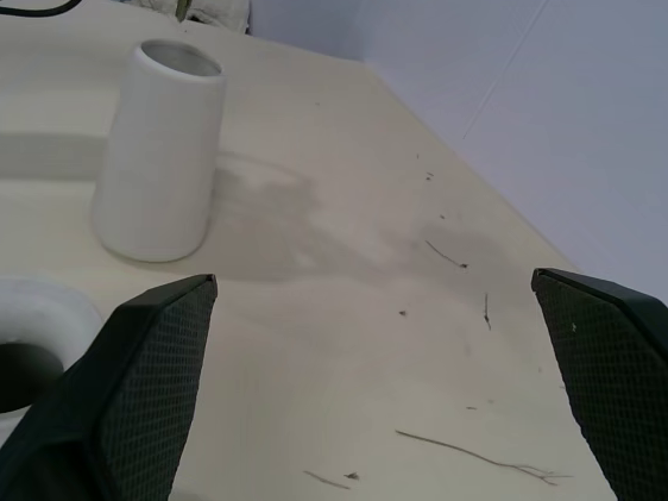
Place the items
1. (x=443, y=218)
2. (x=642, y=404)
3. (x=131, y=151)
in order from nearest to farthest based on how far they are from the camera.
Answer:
(x=642, y=404), (x=131, y=151), (x=443, y=218)

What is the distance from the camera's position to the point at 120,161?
29.8cm

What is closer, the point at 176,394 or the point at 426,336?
the point at 176,394

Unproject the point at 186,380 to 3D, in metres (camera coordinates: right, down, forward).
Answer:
(-0.026, 0.023, 0.084)

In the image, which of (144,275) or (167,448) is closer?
(167,448)

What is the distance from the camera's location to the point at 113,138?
29.8 cm

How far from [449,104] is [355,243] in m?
0.424

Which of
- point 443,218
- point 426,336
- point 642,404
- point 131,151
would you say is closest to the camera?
point 642,404

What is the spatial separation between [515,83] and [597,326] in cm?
68.6

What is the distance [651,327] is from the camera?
0.225ft

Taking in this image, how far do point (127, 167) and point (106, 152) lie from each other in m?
0.025

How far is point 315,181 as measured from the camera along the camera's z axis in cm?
52.0

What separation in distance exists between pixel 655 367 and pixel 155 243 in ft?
0.997

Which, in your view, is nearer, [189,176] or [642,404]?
[642,404]

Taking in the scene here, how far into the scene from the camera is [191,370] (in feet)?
0.290

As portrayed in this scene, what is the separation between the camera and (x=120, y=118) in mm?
288

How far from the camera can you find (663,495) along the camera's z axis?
6.4 centimetres

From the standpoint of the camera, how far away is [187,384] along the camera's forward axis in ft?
0.279

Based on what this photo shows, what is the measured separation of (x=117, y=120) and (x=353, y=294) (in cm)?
22.1

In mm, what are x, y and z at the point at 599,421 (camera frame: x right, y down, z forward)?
(45, 29, 78)

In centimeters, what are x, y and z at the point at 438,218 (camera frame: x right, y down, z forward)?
(12.6, -3.9, 56.7)

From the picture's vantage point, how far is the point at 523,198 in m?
0.676

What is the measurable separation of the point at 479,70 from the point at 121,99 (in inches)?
23.30
